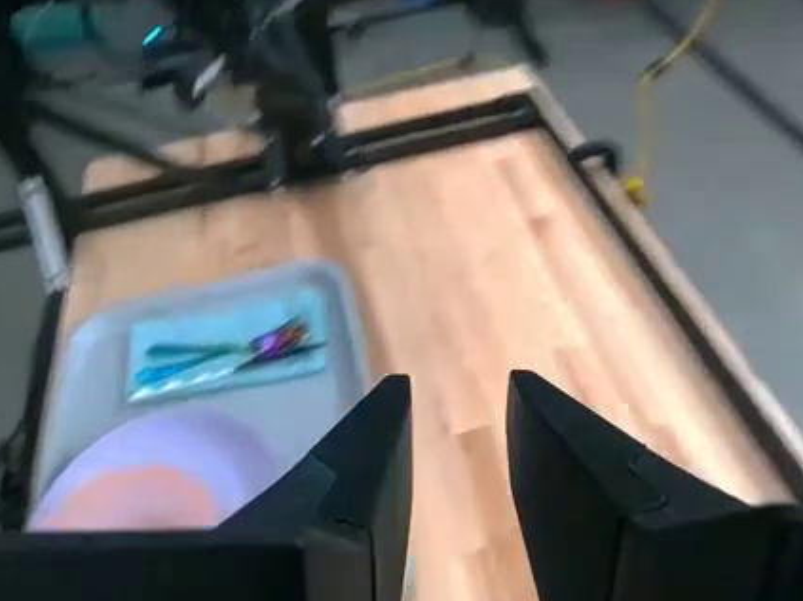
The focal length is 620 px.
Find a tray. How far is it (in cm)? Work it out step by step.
Position in the image: (92, 355)
Opposite edges: (48, 402), (366, 358)
Size in the image = √((366 - 48)² + (402 - 358)²) = 321 px
Physical size ≈ 36.3 cm
Depth = focal length · physical size / size in the image = 620 · 36.3 / 321 = 70.1 cm
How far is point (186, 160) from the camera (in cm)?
99.6
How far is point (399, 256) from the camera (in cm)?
81.2
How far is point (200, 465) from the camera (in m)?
0.632
